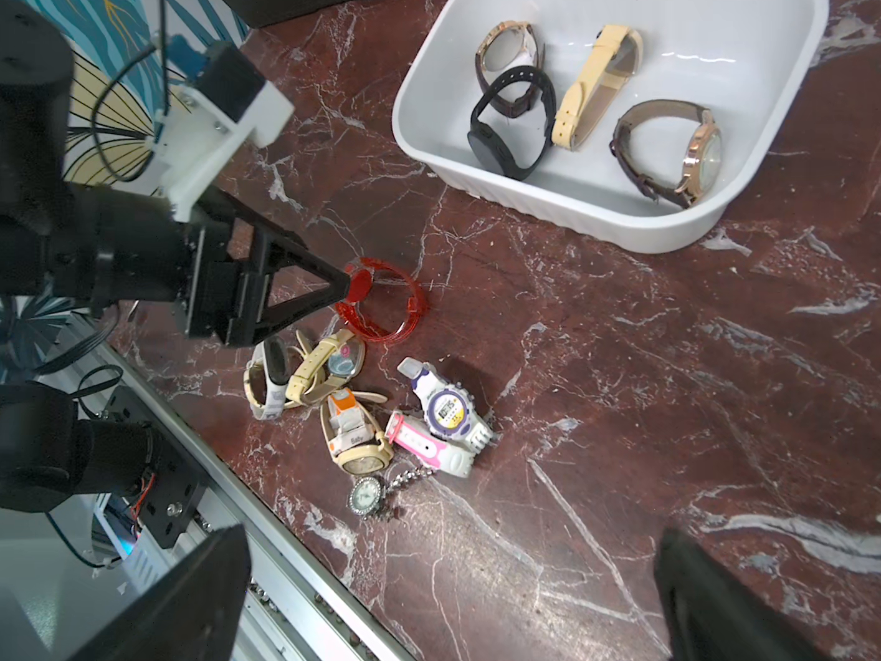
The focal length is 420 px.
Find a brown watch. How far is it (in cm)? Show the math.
Position in the image: (704, 150)
Opposite edges: (613, 133), (720, 165)
Apparent size = sqrt((720 - 613)^2 + (165 - 133)^2) = 112 px
True size: about 7.0 cm
Distance = focal length * true size / apparent size = 420 * 7.0 / 112 = 26.2 cm
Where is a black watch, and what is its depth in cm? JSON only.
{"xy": [493, 153], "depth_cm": 30.6}
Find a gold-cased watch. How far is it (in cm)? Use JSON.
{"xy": [613, 62], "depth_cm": 30.3}
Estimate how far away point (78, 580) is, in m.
0.433
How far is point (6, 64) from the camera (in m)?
0.146
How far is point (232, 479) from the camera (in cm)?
38.7
